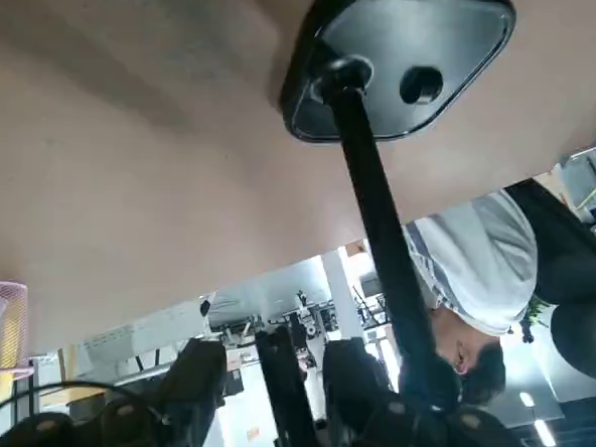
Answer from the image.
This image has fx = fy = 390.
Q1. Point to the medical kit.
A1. Medical kit not found

Q2. Locate the slim rigid pole with one point.
A2. (x=381, y=222)

Q3. Depth of pixel (x=275, y=88) from the viewer? Give it in centimetres.
A3. Around 24.3cm

